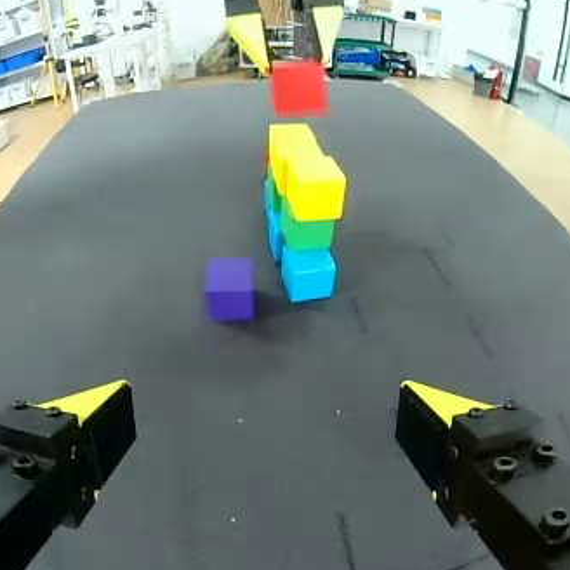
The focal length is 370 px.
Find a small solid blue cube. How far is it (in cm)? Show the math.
Position in the image: (308, 270)
Edges: (309, 251), (309, 299)
Span in the image = 299 − 251 = 48 px
Physical span ≈ 3.4 cm
Depth = focal length × physical span ÷ span in the image = 370 × 3.4 ÷ 48 = 26.2 cm
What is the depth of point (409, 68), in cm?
397.7
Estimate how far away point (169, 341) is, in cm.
23.0
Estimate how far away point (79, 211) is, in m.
0.346
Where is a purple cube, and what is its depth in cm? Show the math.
Position in the image: (230, 275)
Edges: (230, 258), (230, 320)
Span in the image = 320 − 258 = 62 px
Physical span ≈ 4.1 cm
Depth = focal length × physical span ÷ span in the image = 370 × 4.1 ÷ 62 = 24.5 cm
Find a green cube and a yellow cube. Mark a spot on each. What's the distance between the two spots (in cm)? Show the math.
Green cube: at (299, 235), depth ≈ 24.0 cm
Yellow cube: at (315, 179), depth ≈ 21.3 cm
Offset across the image ≈ 3.2 cm
Depth offset = 24.0 − 21.3 = 2.7 cm
Total distance = √(offset across the image² + depth offset²) = √(3.2² + 2.7²) = 4.2 cm
